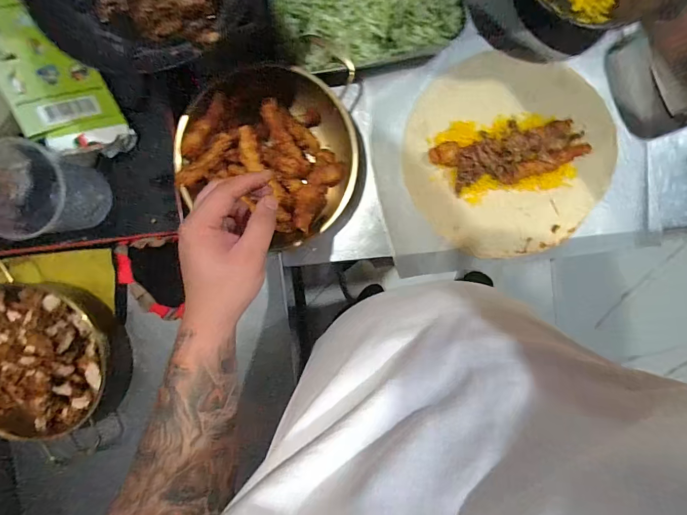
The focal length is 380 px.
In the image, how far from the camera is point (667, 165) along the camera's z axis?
0.484m

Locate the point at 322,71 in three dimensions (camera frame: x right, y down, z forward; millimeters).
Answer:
(-25, -229, 465)

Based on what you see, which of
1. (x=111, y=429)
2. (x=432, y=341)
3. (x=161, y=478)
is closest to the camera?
(x=432, y=341)

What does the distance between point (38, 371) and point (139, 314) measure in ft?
0.471

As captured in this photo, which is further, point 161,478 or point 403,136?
point 403,136

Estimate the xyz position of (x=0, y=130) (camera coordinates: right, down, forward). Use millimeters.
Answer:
(-428, -158, 473)

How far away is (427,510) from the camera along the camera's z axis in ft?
0.630

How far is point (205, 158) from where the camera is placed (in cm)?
48.3

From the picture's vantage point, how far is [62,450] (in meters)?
0.546

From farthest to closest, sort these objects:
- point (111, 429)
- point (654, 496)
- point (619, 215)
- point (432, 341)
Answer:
point (111, 429), point (619, 215), point (432, 341), point (654, 496)

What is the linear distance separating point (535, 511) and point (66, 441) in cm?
63.3

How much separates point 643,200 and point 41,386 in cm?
83.7

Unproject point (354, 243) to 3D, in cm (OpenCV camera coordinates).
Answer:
(1.8, -2.3, 62.9)

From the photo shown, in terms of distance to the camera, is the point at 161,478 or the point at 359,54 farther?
the point at 359,54

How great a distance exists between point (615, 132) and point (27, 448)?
90.6 centimetres

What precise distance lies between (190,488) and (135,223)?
403 mm

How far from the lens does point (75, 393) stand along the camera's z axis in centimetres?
53.5

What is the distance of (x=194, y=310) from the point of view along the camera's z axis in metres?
0.315

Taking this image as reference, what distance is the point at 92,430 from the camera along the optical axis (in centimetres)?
54.8

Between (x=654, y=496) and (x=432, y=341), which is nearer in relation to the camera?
(x=654, y=496)

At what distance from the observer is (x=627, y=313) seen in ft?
4.223

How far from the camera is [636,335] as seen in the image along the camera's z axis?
1.283m

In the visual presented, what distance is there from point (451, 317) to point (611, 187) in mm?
358
